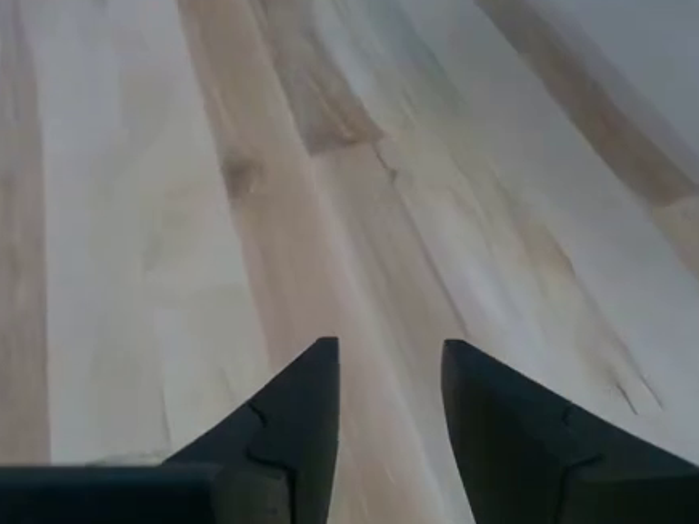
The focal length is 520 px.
- In this picture, how far from the camera is the spot at <467, 64>? In inches, please. A rough figure will do.
= 11
- distance from camera to the spot at <234, 345>? In inches, please. A rough figure will do.
= 8
- Is the spot at <218, 449> nearer the camera than the spot at <109, 173> is? Yes or no?
= yes
- Is the spot at <23, 337> at less than 16 inches from the camera? Yes or no?
= yes
- Along the viewing direction, how far away is the spot at <359, 427>? In inches, please. A rough figure will do.
= 7
- I want to know how far the spot at <680, 393> is from the camera. In inches, please. A rough figure will do.
= 7
- What's the 3D distance the spot at <680, 393> to the spot at <109, 173>? In inches, please. A rough figure will do.
= 11
